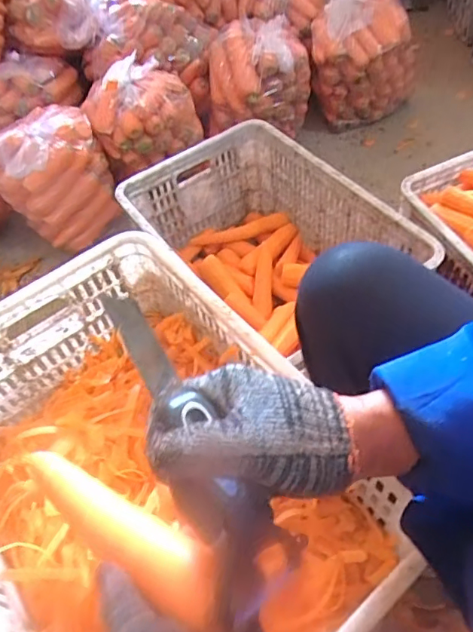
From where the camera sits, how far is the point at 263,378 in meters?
0.305

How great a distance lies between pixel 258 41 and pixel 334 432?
3.926 feet

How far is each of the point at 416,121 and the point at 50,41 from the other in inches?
41.69

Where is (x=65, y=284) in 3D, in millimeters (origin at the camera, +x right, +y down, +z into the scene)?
(-265, -49, 784)

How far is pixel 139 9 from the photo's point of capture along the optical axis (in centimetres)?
126.6

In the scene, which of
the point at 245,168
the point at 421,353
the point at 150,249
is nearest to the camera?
the point at 421,353

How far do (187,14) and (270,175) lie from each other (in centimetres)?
56.6

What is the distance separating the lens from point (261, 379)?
0.305 metres

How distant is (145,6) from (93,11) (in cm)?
14.8

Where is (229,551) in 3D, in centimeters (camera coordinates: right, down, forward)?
(-0.4, 12.8, 28.0)

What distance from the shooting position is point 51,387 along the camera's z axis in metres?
0.891

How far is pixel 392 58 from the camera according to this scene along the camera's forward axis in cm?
125.5

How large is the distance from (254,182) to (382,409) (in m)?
0.919

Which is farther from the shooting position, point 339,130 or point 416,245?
point 339,130

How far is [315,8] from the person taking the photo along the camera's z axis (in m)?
1.377

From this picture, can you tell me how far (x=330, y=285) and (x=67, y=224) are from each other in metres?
0.903

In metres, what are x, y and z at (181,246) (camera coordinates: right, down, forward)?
(-0.125, -0.157, 1.131)

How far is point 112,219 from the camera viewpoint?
126.8cm

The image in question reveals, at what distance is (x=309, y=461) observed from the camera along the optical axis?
284 mm

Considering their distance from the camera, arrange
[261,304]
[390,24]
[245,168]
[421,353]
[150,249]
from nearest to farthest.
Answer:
1. [421,353]
2. [150,249]
3. [261,304]
4. [245,168]
5. [390,24]

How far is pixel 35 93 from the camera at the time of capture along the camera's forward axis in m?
1.298

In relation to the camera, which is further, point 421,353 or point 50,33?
point 50,33

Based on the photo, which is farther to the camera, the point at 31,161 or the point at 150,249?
the point at 31,161
